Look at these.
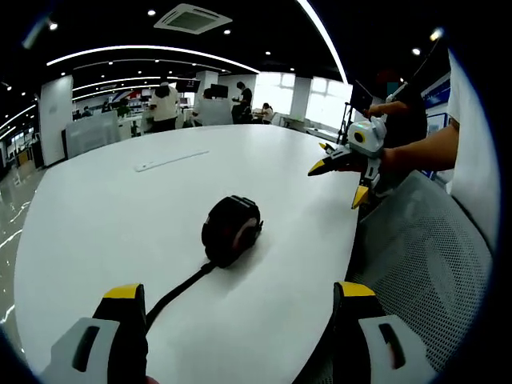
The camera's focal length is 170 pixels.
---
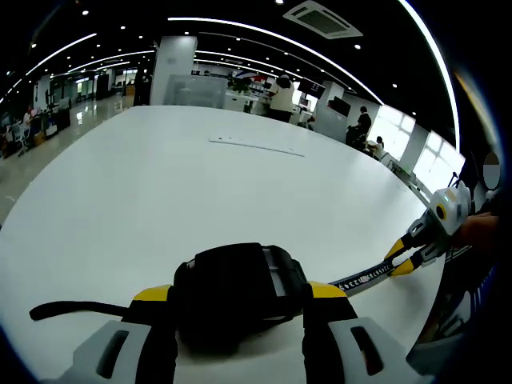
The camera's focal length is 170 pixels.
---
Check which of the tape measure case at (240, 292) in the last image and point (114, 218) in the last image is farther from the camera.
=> point (114, 218) in the last image
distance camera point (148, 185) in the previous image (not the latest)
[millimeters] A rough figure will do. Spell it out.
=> three hundred eighty-one millimetres
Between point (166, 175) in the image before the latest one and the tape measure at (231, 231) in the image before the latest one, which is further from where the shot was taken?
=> point (166, 175) in the image before the latest one
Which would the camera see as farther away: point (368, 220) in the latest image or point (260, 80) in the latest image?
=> point (260, 80) in the latest image
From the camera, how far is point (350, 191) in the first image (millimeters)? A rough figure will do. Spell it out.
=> five hundred sixteen millimetres
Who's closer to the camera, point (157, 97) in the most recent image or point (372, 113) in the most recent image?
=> point (157, 97) in the most recent image
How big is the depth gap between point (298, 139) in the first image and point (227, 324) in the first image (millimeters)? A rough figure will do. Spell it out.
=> one thousand fifty-seven millimetres
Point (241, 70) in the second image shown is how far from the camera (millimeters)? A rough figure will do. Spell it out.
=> four thousand nine hundred eighty-nine millimetres
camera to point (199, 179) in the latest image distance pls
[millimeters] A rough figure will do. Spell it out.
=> two hundred sixty-nine millimetres
